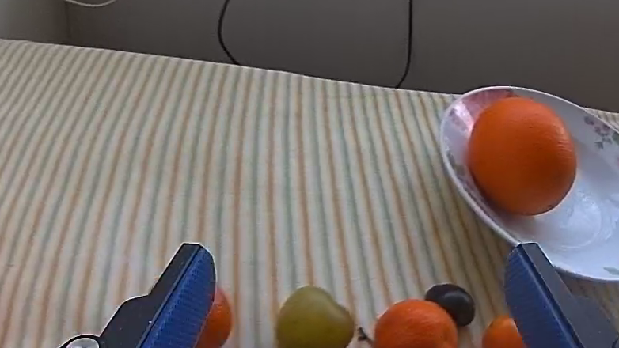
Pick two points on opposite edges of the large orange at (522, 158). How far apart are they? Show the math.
Actual span ≈ 7.2 cm
Endpoints: (494, 102), (548, 210)
Span in the image = √((548 - 494)² + (210 - 102)²) = 121 px
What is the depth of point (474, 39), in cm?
59.7
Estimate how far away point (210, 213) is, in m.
0.252
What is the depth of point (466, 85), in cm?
64.0
